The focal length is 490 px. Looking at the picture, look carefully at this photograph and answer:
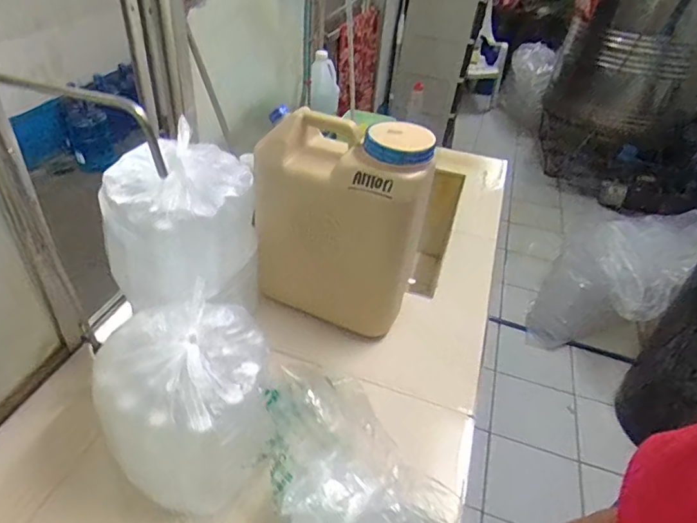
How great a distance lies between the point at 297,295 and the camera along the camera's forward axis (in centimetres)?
100.5

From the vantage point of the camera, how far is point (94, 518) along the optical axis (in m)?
0.715

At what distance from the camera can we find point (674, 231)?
205.2cm

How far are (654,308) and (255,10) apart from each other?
168.5cm

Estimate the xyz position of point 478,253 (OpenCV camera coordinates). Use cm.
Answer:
(37.2, -2.4, 143.8)

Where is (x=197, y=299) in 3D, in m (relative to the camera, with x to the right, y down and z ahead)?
(-0.228, 0.057, 0.716)

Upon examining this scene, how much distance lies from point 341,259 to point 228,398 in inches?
13.57

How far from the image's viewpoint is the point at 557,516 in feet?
5.487

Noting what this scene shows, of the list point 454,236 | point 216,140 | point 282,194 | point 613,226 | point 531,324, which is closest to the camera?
point 282,194

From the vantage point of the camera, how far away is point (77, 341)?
926 millimetres

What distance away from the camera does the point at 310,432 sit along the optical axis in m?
0.793

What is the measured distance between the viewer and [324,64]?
168.5cm

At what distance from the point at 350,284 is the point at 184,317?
0.338 m

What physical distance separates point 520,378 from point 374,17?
184.8 centimetres

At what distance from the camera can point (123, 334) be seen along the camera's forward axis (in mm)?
666

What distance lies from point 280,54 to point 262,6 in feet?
0.503

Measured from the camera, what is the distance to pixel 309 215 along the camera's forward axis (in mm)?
888

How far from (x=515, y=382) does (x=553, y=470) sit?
0.351 metres

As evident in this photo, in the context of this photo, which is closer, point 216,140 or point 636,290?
point 216,140

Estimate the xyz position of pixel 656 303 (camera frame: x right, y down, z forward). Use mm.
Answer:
(1077, 148, 1795)

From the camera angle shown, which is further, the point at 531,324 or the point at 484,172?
the point at 531,324

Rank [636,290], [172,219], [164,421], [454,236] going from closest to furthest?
[164,421], [172,219], [454,236], [636,290]

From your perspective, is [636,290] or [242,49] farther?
[636,290]
